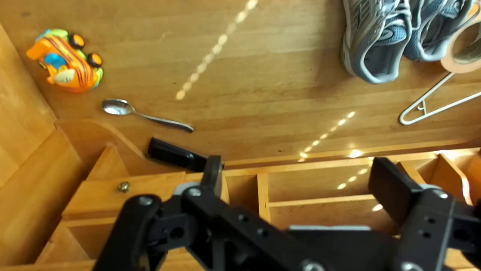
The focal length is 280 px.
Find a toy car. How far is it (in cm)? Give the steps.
Location: (68, 62)
Endpoints: (46, 80), (84, 46)
Apparent span = sqrt((84 - 46)^2 + (80 - 46)^2) = 51 px
Physical span: about 9.5 cm
Depth = focal length * physical span / apparent span = 280 * 9.5 / 51 = 52.2 cm
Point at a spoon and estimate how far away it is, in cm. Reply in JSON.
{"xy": [150, 116], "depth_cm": 64.1}
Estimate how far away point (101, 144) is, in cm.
67.7
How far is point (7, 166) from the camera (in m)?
0.511
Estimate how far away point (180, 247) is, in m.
0.116
